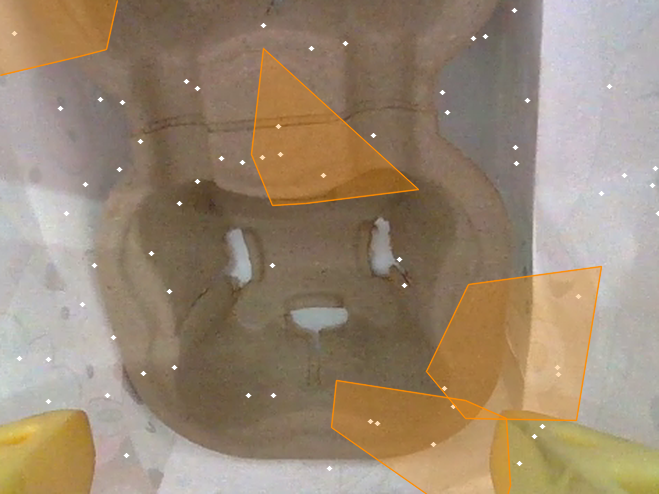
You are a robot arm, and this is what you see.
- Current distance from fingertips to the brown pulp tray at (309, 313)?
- 10.3 cm
